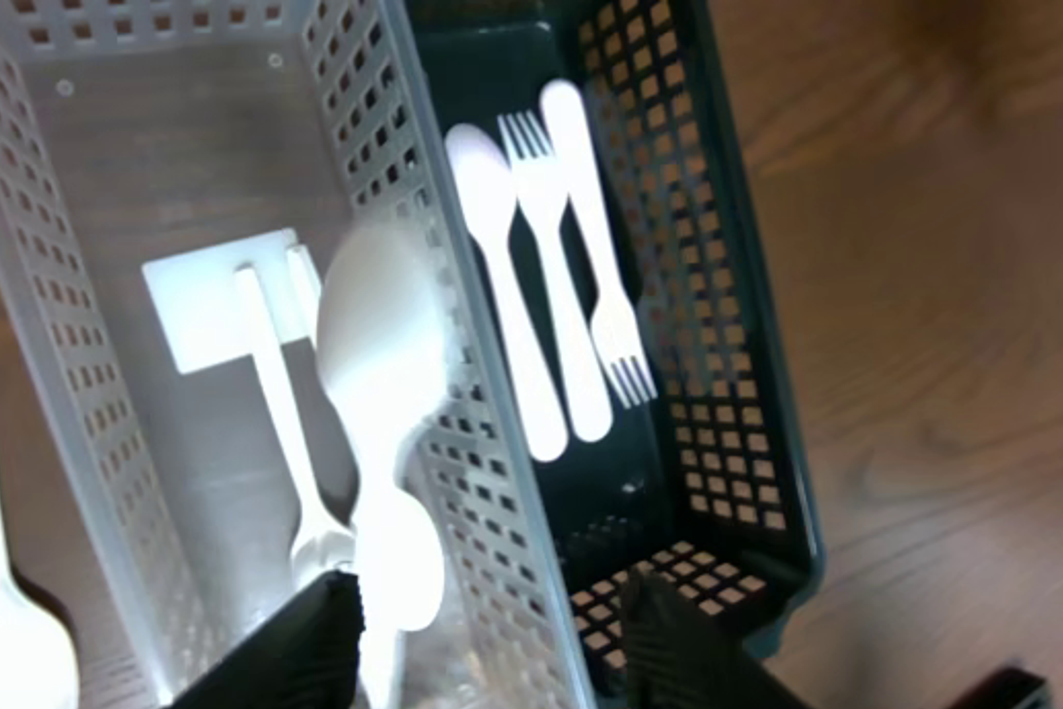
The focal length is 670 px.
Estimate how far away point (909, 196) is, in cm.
42.5
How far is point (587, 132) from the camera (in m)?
0.316
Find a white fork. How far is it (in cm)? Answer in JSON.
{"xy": [541, 181], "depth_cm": 31.1}
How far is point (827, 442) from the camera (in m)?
0.398
